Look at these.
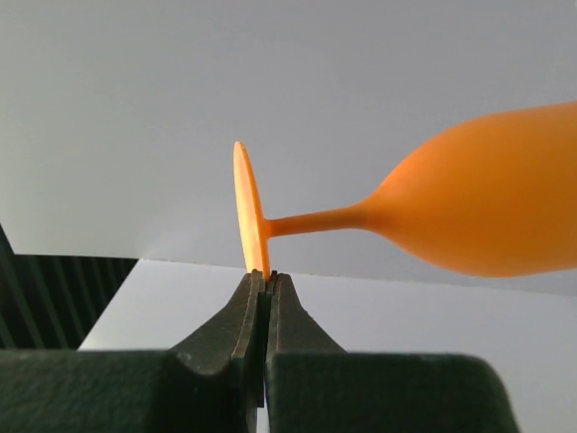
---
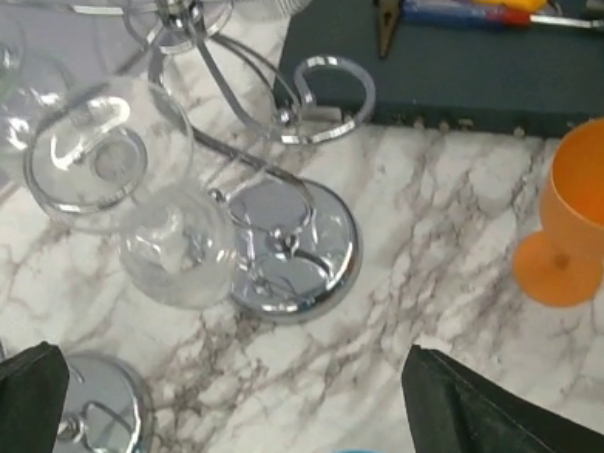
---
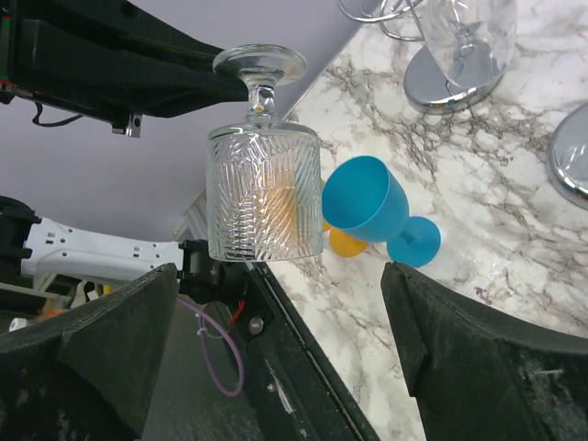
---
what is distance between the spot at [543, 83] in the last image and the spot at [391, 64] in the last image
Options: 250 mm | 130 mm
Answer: 250 mm
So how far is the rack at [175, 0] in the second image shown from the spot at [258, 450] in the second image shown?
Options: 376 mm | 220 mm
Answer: 376 mm
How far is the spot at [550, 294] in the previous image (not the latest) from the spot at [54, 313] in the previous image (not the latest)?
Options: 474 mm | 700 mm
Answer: 474 mm
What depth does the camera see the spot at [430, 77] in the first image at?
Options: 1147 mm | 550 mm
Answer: 550 mm
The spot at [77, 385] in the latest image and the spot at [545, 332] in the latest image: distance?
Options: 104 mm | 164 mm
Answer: 104 mm
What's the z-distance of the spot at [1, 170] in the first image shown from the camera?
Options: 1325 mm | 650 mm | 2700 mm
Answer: 650 mm
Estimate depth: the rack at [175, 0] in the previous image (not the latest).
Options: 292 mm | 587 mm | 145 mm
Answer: 292 mm
